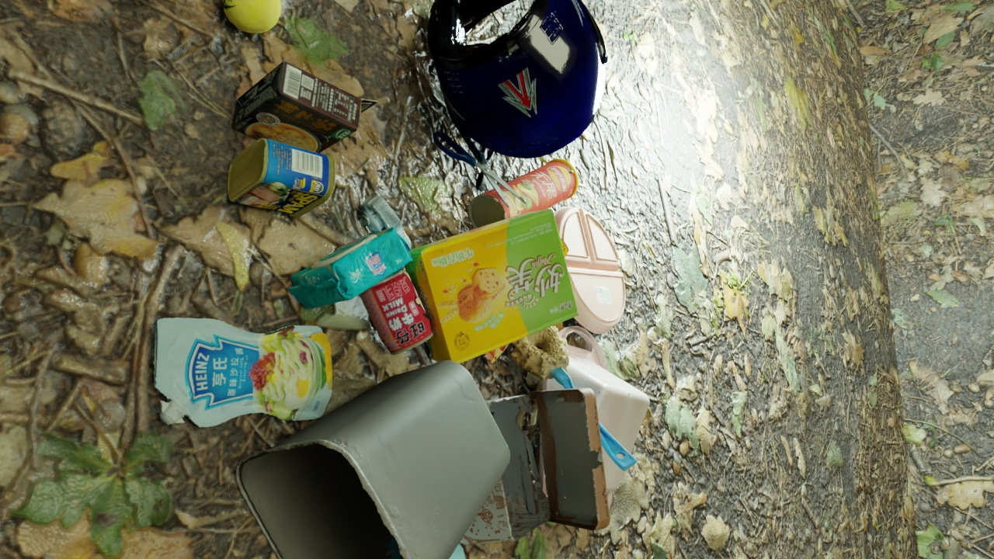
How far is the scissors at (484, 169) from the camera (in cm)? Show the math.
Edges: (433, 134), (526, 204)
Real size parallel to the image plane ≈ 17.3 cm
Apparent size = sqrt((526 - 433)^2 + (204 - 134)^2) = 116 px
Focal length ≈ 710 px
Distance from the camera = focal length * real size / apparent size = 710 * 17.3 / 116 = 105.9 cm
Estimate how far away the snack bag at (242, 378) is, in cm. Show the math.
Edges: (153, 372), (332, 372)
Real size parallel to the image plane ≈ 19.0 cm
Apparent size = 332 - 153 = 179 px
Distance from the camera = focal length * real size / apparent size = 710 * 19.0 / 179 = 75.4 cm
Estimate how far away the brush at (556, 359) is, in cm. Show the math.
Edges: (535, 332), (622, 470)
Real size parallel to the image plane ≈ 22.8 cm
Apparent size = sqrt((622 - 535)^2 + (470 - 332)^2) = 163 px
Distance from the camera = focal length * real size / apparent size = 710 * 22.8 / 163 = 99.3 cm
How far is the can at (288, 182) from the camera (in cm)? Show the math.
Edges: (230, 165), (334, 189)
Real size parallel to the image plane ≈ 12.1 cm
Apparent size = sqrt((334 - 230)^2 + (189 - 165)^2) = 107 px
Distance from the camera = focal length * real size / apparent size = 710 * 12.1 / 107 = 80.3 cm
